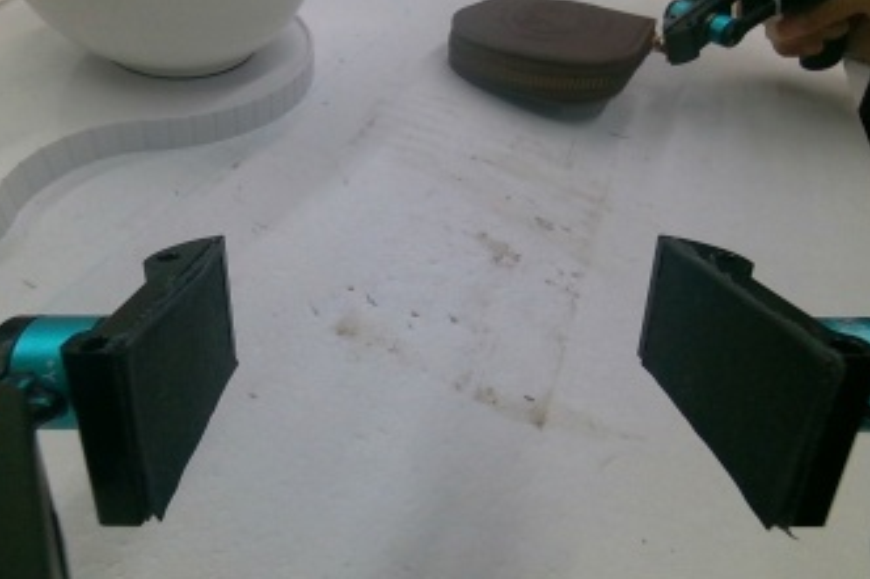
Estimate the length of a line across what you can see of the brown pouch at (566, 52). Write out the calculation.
Real size ≈ 11.4 cm
Edge pixels: (449, 38), (641, 62)
Size in pixels = √((641 - 449)² + (62 - 38)²) = 193 px
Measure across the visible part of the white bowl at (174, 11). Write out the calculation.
Real size ≈ 10.7 cm
Edge pixels: (37, 13), (294, 13)
Size in pixels = 294 - 37 = 257 px
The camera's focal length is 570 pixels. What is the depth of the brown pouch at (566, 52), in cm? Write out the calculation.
Depth = focal length · real size / size in pixels = 570 · 11.4 / 193 = 33.7 cm
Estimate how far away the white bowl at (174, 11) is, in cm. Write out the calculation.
Depth = focal length · real size / size in pixels = 570 · 10.7 / 257 = 23.7 cm
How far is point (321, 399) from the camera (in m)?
0.172
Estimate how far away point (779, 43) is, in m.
0.362
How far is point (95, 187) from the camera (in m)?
0.231
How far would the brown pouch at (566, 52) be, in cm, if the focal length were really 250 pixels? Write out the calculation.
Depth = focal length · real size / size in pixels = 250 · 11.4 / 193 = 14.8 cm
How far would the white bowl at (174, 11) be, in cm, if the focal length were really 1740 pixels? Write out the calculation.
Depth = focal length · real size / size in pixels = 1740 · 10.7 / 257 = 72.4 cm
